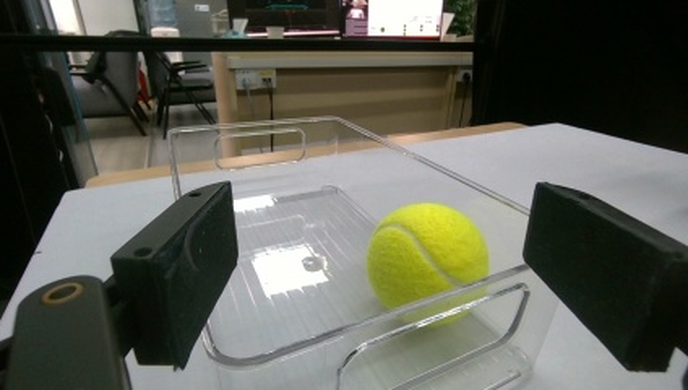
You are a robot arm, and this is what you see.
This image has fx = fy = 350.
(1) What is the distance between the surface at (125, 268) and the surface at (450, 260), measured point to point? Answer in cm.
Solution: Estimated: 14.5 cm.
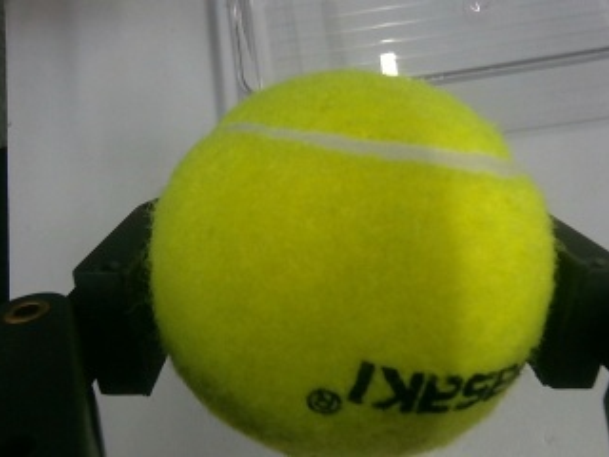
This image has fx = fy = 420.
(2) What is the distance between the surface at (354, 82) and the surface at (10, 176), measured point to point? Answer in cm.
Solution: Estimated: 22.6 cm.
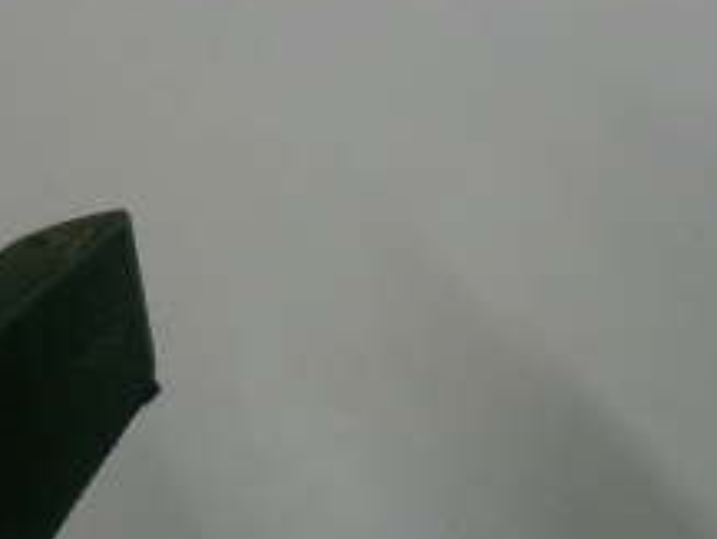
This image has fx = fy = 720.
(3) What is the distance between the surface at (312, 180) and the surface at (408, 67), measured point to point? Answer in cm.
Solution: Estimated: 4.7 cm.
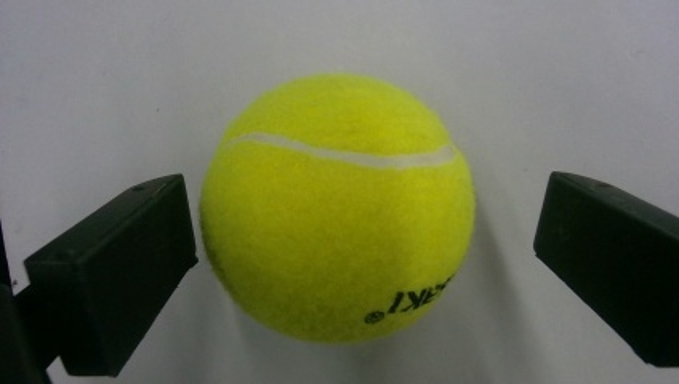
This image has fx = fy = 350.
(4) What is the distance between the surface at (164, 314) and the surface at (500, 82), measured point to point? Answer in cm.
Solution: Estimated: 15.0 cm.
